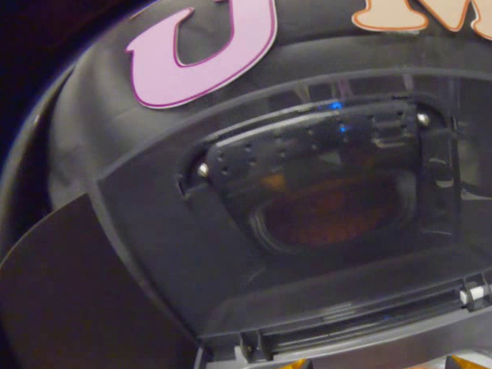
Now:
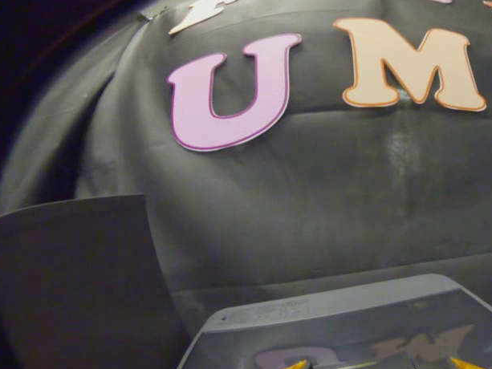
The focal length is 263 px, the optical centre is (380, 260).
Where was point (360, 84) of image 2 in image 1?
[375, 7]
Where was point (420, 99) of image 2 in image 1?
[453, 26]
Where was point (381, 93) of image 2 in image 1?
[404, 17]
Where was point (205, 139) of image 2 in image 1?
[173, 93]
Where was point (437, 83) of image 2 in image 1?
[471, 12]
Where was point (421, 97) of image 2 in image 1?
[455, 24]
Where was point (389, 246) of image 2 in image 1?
hidden
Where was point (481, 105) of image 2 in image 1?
out of view
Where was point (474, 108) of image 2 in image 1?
out of view
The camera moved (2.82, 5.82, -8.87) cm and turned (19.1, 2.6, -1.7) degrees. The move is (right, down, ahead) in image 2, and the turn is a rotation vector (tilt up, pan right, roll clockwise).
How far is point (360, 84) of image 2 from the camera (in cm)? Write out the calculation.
In image 1: (375, 7)
Lens distortion: too large to triangulate
Estimated depth ≈ 38.5 cm
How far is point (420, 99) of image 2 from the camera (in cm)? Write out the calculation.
In image 1: (453, 26)
Lens distortion: too large to triangulate
Estimated depth ≈ 42.3 cm
